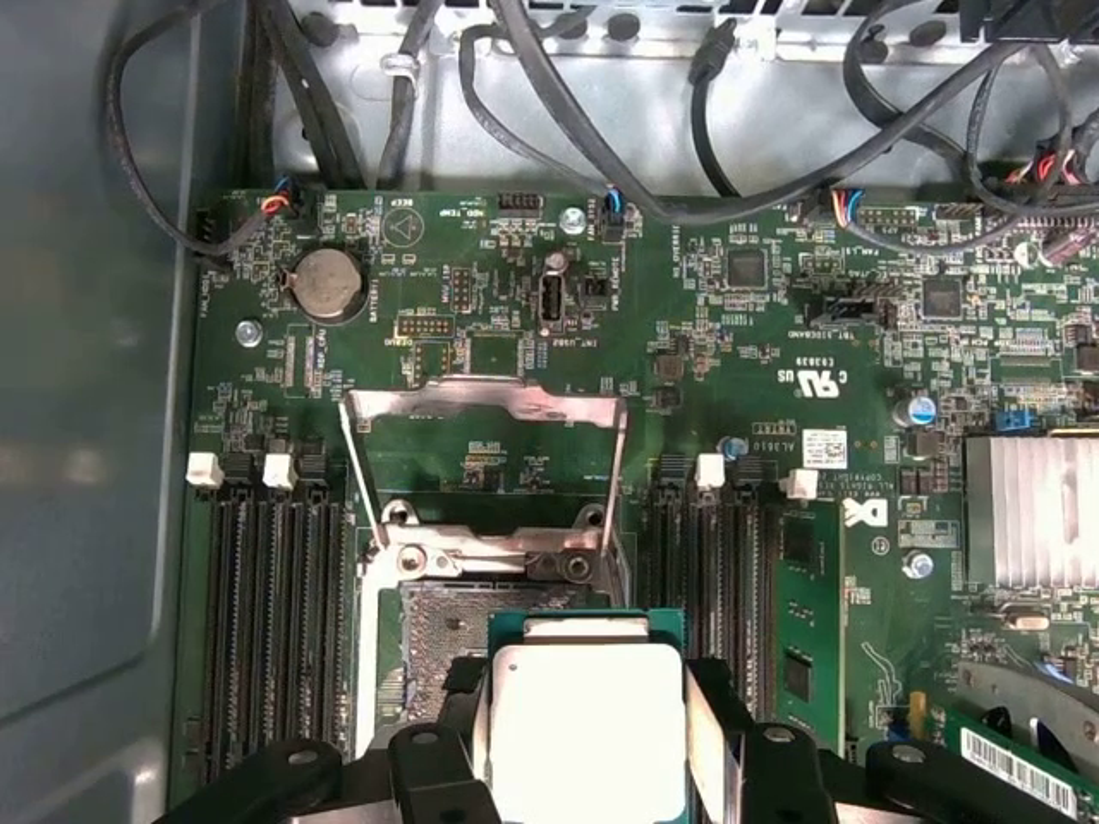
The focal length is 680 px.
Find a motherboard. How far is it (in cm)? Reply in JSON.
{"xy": [799, 436], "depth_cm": 19.7}
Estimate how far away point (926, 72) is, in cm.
22.1
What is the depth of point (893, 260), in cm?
20.1
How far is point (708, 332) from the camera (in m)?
0.20
